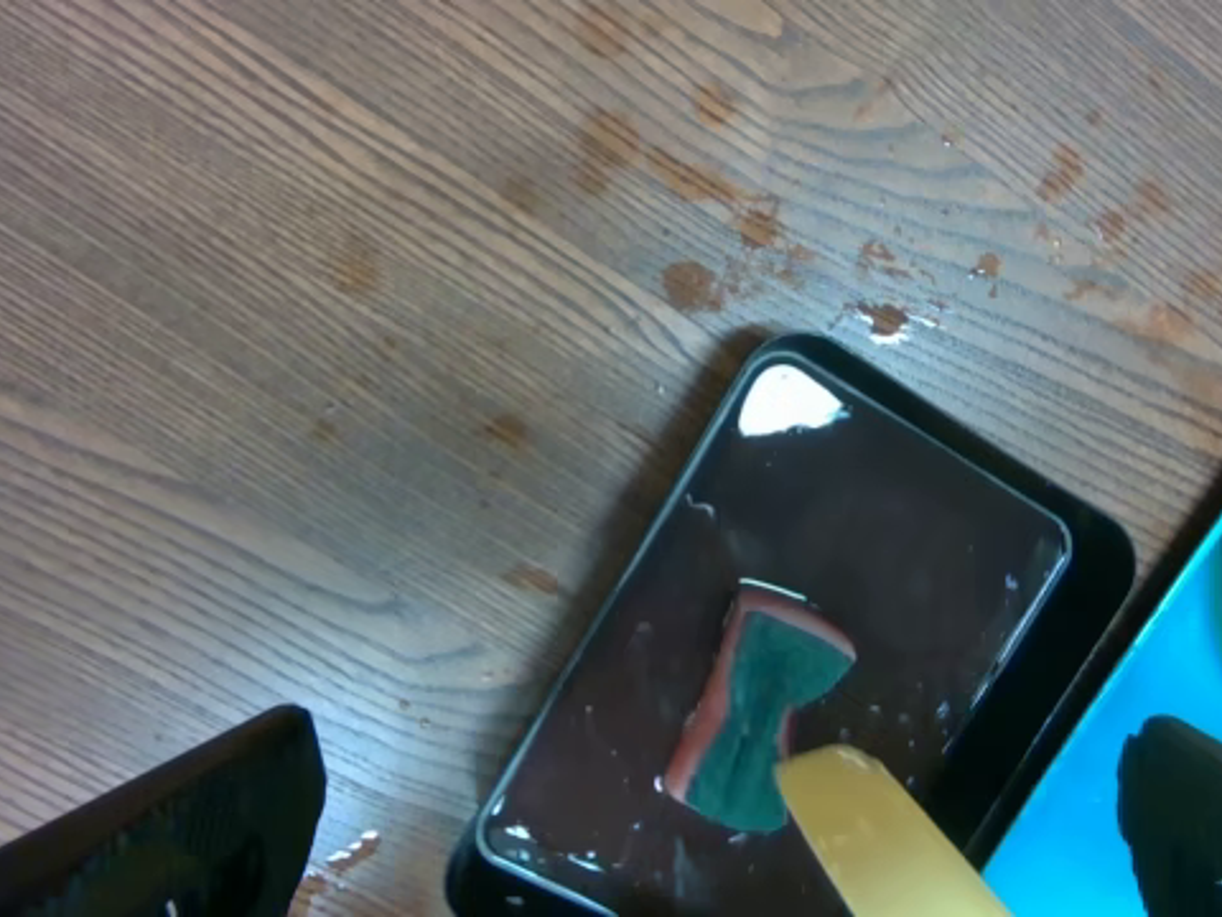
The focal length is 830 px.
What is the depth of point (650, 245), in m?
0.336
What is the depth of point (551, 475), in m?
0.342
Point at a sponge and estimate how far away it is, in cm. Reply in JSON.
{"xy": [785, 658], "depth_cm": 34.0}
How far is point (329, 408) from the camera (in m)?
0.328
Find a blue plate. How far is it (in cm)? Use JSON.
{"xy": [1062, 867], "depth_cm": 39.5}
